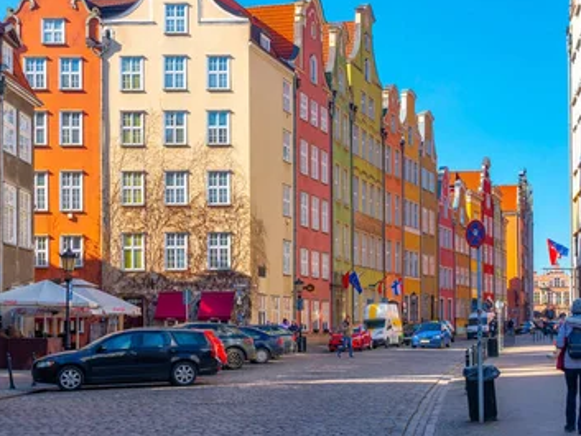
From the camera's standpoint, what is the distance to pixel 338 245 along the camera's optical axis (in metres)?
77.6

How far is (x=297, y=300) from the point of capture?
60.4 metres

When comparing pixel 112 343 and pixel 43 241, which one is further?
pixel 43 241

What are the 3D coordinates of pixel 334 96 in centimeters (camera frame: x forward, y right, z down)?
(7671, 254, -695)

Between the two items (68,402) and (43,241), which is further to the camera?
(43,241)

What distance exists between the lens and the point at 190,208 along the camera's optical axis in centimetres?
6282

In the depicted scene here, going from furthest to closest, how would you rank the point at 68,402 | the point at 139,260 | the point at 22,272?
the point at 139,260
the point at 22,272
the point at 68,402

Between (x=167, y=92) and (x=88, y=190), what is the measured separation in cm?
591

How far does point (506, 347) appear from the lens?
229 ft

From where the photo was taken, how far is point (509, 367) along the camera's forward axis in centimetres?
3921

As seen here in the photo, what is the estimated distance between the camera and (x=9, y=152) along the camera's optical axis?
160ft

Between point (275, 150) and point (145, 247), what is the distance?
27.1ft

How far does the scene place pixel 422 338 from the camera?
222 ft

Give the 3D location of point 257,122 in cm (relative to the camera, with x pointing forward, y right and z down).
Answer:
(6408, -157, -455)

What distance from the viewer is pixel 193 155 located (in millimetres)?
63345

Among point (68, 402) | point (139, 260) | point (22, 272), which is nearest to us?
point (68, 402)

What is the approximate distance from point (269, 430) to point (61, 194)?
152 feet

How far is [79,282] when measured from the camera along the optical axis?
42759 millimetres

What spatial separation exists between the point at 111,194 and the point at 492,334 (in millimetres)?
18931

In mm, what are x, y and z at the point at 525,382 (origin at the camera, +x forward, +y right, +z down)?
(29588, 5151, 3600)

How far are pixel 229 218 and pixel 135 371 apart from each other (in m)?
32.9

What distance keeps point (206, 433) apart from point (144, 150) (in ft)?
150

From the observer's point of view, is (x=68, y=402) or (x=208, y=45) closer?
(x=68, y=402)
